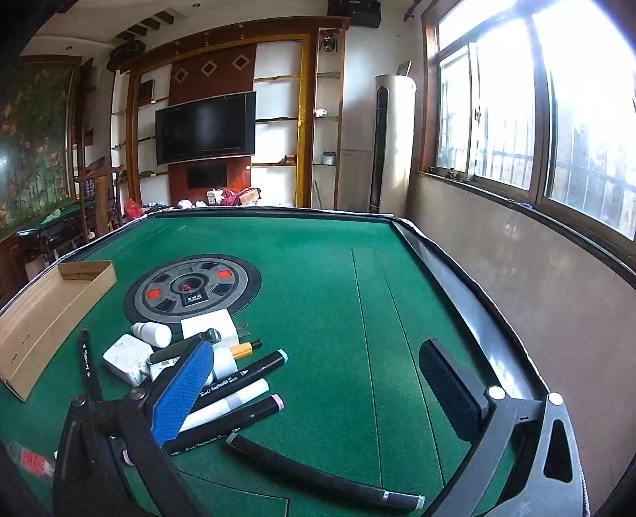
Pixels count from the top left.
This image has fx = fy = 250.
(1) Are the camera and pixel <203, 125> less than 900 mm apart?
Solution: No.
(2) At which pixel can you see a round grey console, and how far away, in mm? It may not be in the frame, in which case answer "NOT_FOUND".
Solution: <193, 288>, 345 mm
(3) is the single black pen at pixel <322, 471> behind pixel <119, 305> depth-wise
It may not be in the frame, in which case answer "NOT_FOUND".
Solution: No.
(4) Of pixel <343, 161> and pixel <318, 335>, is the latter farther from the camera?
Solution: No.
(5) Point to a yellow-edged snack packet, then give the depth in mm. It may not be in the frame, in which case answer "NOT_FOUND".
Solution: NOT_FOUND
